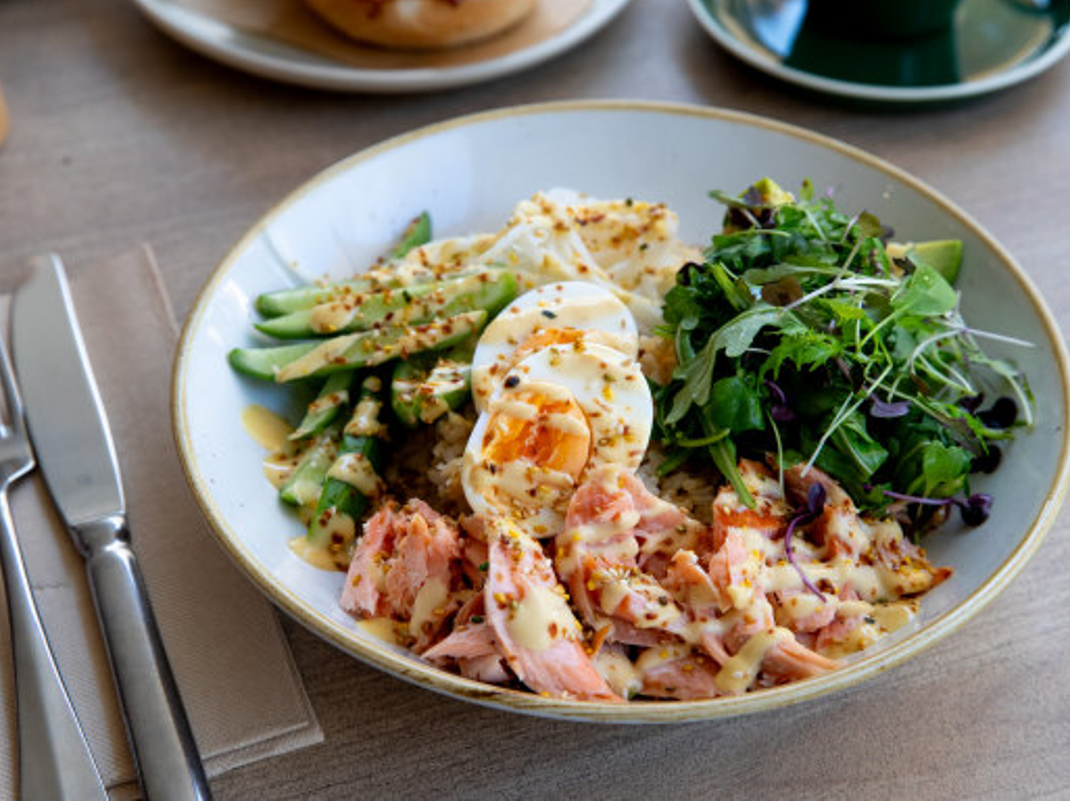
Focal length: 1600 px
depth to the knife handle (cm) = 40.4
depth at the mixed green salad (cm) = 43.8
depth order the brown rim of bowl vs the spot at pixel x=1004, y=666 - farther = spot at pixel x=1004, y=666
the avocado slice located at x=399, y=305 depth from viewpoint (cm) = 47.5
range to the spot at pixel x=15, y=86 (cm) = 63.4
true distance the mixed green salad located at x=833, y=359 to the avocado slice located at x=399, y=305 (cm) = 12.9
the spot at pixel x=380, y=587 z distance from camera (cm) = 41.1
